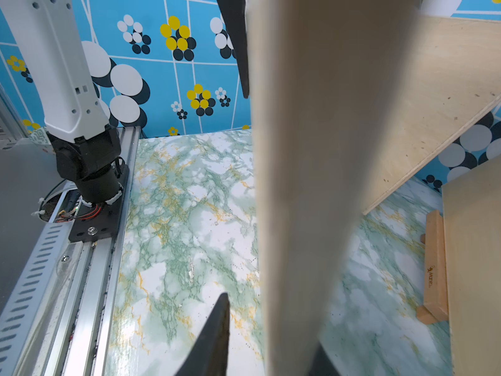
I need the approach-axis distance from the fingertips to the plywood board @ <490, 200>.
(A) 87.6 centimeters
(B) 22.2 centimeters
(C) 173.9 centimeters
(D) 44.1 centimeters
B
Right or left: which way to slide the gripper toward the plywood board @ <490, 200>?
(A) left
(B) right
B
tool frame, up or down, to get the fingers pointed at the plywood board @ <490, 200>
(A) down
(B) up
A
